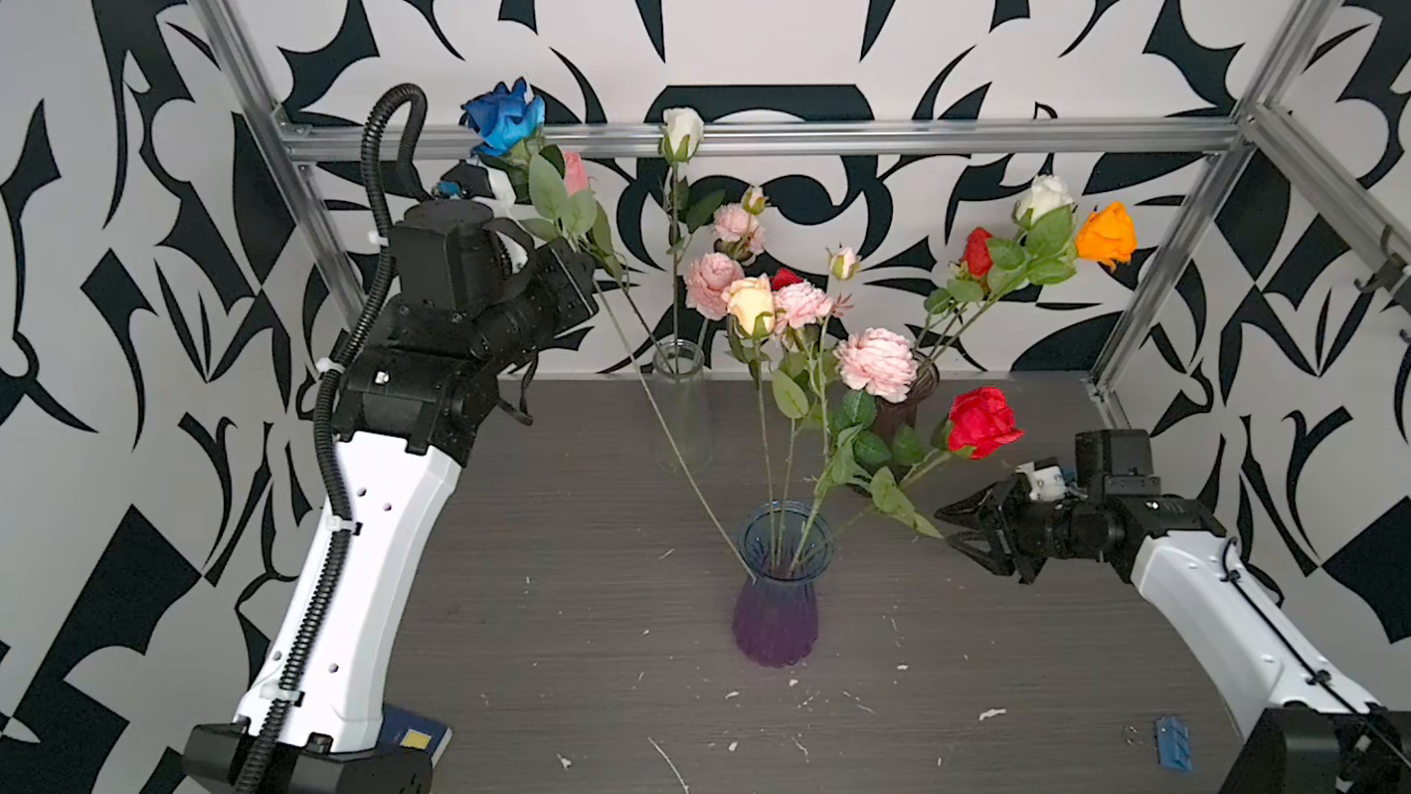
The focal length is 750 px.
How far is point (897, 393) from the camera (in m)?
0.70
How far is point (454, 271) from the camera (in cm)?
48.5
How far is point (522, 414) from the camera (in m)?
0.61
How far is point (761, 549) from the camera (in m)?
0.82
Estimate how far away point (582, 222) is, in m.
0.68
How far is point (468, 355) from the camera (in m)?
0.51
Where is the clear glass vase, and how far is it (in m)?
(681, 399), 1.047 m
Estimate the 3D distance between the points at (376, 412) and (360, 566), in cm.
9.6
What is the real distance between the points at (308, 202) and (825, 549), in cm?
82.8
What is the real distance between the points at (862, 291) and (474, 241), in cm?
78.2
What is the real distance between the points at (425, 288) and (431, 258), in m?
0.02
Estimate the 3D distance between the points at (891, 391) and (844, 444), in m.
0.08
